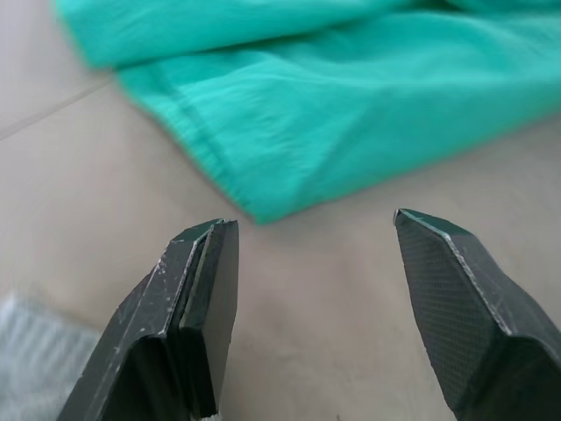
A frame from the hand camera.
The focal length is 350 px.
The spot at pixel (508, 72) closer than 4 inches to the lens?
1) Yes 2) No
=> 2
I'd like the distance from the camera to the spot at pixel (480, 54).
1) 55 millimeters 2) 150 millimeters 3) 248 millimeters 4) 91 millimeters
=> 2
